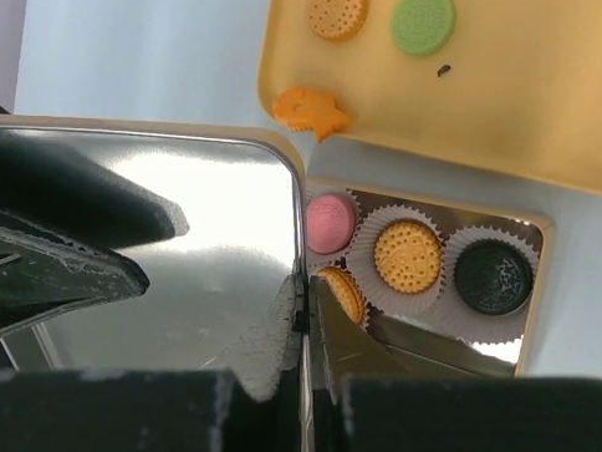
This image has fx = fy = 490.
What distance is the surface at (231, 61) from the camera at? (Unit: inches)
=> 16.7 in
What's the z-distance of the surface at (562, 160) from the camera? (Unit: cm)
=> 28.6 cm
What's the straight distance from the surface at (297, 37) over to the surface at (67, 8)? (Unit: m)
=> 0.326 m
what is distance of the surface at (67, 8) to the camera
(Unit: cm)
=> 55.1 cm
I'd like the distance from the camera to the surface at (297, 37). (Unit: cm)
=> 38.2 cm
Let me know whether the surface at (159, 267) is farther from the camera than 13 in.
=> No
